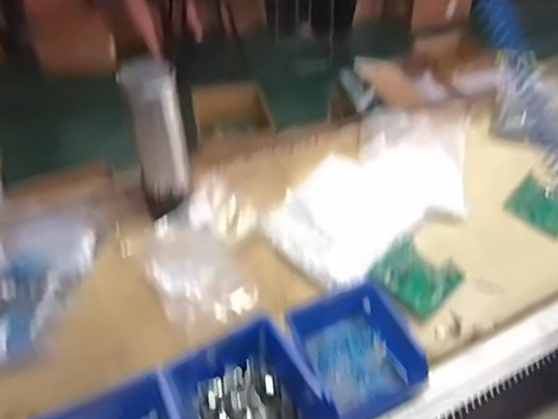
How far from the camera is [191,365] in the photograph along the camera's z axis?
1.793 ft

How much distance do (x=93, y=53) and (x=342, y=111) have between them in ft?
4.585

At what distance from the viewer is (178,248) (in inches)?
25.93

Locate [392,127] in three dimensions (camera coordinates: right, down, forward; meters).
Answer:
(0.190, -0.137, 0.808)

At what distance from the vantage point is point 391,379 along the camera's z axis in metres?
0.546

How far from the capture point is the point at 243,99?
1862 mm

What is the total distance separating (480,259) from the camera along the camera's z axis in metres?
0.672

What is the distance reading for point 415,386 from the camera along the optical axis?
0.521 metres

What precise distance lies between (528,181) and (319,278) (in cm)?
40.8

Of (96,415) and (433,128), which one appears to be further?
(433,128)

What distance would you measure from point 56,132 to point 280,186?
1.360m

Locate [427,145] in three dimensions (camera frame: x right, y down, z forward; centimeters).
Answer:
(24.3, -10.4, 78.6)

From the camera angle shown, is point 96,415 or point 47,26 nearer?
point 96,415

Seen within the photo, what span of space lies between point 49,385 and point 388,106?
55.47 inches

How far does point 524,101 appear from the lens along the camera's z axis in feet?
2.802

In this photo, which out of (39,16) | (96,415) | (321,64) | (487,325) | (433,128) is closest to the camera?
(96,415)

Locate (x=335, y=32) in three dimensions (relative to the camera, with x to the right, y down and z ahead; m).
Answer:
(0.313, -0.954, 2.656)

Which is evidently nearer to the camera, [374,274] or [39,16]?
[374,274]

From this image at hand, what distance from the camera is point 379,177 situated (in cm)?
75.3

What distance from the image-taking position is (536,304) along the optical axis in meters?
0.621

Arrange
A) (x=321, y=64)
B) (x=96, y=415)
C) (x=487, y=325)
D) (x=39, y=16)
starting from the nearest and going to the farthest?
(x=96, y=415), (x=487, y=325), (x=39, y=16), (x=321, y=64)

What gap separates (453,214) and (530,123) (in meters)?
0.288

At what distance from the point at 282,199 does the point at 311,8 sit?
2.156 meters
